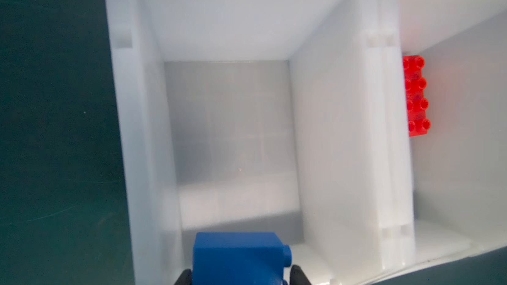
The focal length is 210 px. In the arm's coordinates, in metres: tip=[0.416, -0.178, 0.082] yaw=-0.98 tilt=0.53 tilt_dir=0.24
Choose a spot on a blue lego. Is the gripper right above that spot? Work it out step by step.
Blue lego: at (237, 254)
Spot straight below the gripper: (239, 270)
Gap right in the image ≈ -0.005 m
Gap up in the image ≈ 0.013 m
Image right, in the arm's axes = (cos(yaw), sin(yaw)) = (cos(-0.98), sin(-0.98)) = (0.557, -0.830)
Image up, in the arm's axes = (-sin(yaw), cos(yaw)) = (0.830, 0.557)
Move = gap right × image right + gap up × image up = -0.005 × (0.557, -0.830) + 0.013 × (0.830, 0.557) = (0.008, 0.011) m
Goal = tip + move = (0.416, -0.178) + (0.008, 0.011) = (0.424, -0.167) m
Distance to move = √(0.008² + 0.011²) = 0.014 m
Lined up (within 0.02 m)? 0.014 < 0.02, so yes
